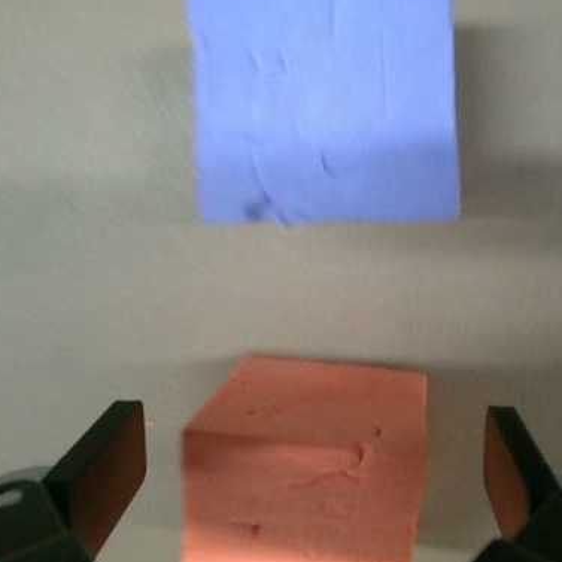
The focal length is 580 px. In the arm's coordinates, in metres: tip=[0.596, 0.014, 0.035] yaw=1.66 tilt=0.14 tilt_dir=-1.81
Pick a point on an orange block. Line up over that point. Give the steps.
Orange block: at (306, 468)
Going straight down, the gripper lands at: (315, 439)
Error right in the image ~ 0.002 m
Error up in the image ~ 0.003 m
Image right, in the arm's axes = (cos(yaw), sin(yaw)) = (cos(1.66), sin(1.66)) = (-0.089, 0.996)
Image up, in the arm's axes = (-sin(yaw), cos(yaw)) = (-0.996, -0.089)
Move = error right * image right + error up * image up = 0.002 * (-0.089, 0.996) + 0.003 * (-0.996, -0.089) = (-0.003, 0.002) m
New position = tip + move = (0.596, 0.014) + (-0.003, 0.002) = (0.593, 0.016) m
Distance to move = sqrt((-0.003)**2 + 0.002**2) = 0.004 m
Lined up to begin with (within 0.02 m)? 0.004 < 0.02, so yes
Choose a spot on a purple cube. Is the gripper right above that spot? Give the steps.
Purple cube: at (325, 94)
Going straight down, the gripper lands at: (315, 439)
Error right in the image ~ 0.009 m
Error up in the image ~ 0.093 m
Image right, in the arm's axes = (cos(yaw), sin(yaw)) = (cos(1.66), sin(1.66)) = (-0.089, 0.996)
Image up, in the arm's axes = (-sin(yaw), cos(yaw)) = (-0.996, -0.089)
Move = error right * image right + error up * image up = 0.009 * (-0.089, 0.996) + 0.093 * (-0.996, -0.089) = (-0.093, 0.001) m
New position = tip + move = (0.596, 0.014) + (-0.093, 0.001) = (0.503, 0.015) m
Distance to move = sqrt((-0.093)**2 + 0.001**2) = 0.093 m
Lined up (within 0.02 m)? 0.093 >= 0.02, so no
